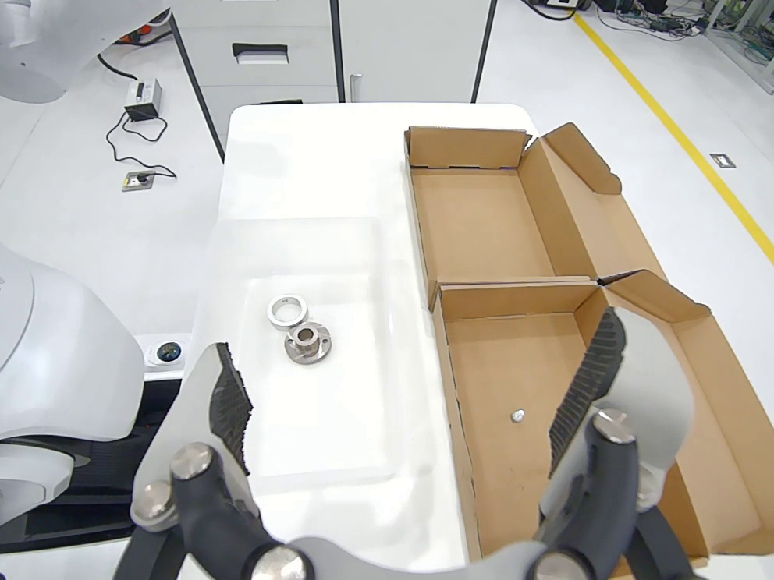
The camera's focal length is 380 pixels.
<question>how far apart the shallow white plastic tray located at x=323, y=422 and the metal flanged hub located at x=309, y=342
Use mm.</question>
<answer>Around 94 millimeters, point to point.</answer>
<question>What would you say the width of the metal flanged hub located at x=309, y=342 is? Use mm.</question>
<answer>52 millimeters or so.</answer>
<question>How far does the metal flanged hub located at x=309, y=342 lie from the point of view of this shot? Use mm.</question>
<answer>Roughly 444 millimeters from the viewpoint.</answer>
